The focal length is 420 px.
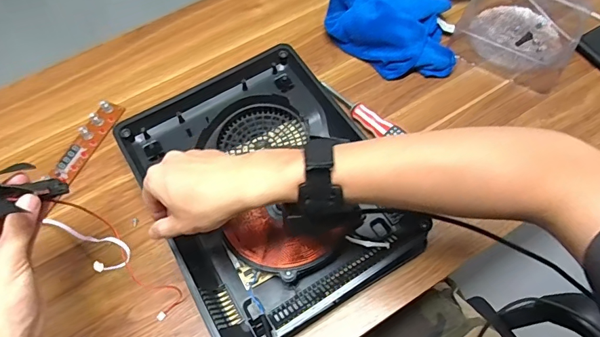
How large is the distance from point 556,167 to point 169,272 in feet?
1.394

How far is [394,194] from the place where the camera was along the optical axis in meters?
0.329

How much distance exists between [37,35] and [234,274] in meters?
2.246

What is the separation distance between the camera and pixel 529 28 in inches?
27.61

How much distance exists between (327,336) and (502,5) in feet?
2.087

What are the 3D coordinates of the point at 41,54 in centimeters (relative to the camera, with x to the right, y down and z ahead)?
(-134.5, -59.1, 221.0)

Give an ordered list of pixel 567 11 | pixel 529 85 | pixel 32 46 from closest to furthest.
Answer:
1. pixel 529 85
2. pixel 567 11
3. pixel 32 46

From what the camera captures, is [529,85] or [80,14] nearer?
[529,85]

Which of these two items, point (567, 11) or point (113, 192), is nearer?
point (113, 192)

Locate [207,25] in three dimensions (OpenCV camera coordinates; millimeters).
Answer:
(-155, -240, 714)

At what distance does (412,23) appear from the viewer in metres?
0.637

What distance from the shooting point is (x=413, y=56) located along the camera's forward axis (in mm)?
635

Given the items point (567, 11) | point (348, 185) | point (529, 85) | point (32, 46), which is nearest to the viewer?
point (348, 185)

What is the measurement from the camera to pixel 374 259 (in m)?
0.512

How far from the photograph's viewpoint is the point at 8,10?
2073 mm

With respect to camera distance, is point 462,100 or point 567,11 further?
point 567,11

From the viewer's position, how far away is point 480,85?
634mm

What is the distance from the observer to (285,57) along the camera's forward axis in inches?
24.53

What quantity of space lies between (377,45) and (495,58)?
190 mm

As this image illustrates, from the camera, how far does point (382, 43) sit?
0.637m

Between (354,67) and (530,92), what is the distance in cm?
26.2

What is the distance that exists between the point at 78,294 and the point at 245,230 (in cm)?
22.3

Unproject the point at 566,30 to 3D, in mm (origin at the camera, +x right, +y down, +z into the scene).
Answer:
(450, -233, 718)
